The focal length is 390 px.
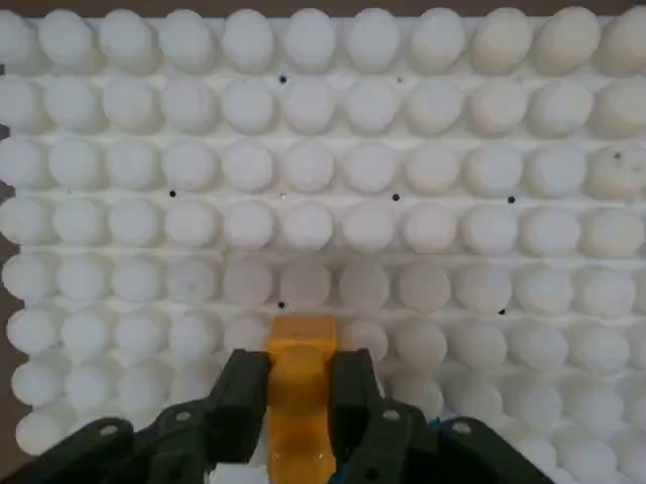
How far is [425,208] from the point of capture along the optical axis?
200mm

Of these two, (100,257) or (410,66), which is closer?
(410,66)

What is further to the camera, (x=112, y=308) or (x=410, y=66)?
(x=112, y=308)

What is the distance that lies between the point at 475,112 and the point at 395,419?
0.514 ft

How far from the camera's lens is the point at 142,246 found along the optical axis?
0.212 metres

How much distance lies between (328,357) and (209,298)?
0.096 metres

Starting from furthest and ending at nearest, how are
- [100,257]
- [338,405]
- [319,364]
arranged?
[100,257] → [319,364] → [338,405]

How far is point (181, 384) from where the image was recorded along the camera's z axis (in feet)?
0.726

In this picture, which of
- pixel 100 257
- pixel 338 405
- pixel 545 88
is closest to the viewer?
pixel 338 405

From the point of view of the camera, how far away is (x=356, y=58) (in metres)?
0.194

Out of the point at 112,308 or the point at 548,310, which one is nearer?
the point at 548,310

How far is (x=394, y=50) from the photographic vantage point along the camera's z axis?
0.191 meters

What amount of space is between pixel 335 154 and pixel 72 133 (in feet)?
0.471

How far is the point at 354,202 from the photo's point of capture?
20.7 cm

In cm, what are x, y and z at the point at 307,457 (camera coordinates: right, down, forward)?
(-0.7, 7.6, 14.0)

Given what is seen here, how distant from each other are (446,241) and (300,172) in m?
0.083

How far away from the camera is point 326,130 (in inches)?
8.06

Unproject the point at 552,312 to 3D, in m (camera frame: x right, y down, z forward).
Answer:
(0.118, 0.034, 0.202)

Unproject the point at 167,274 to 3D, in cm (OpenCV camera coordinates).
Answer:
(-8.7, 1.6, 21.4)

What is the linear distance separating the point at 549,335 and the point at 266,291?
5.96 inches

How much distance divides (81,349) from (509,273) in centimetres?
24.1

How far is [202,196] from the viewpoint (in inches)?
8.34

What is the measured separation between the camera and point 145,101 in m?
0.202
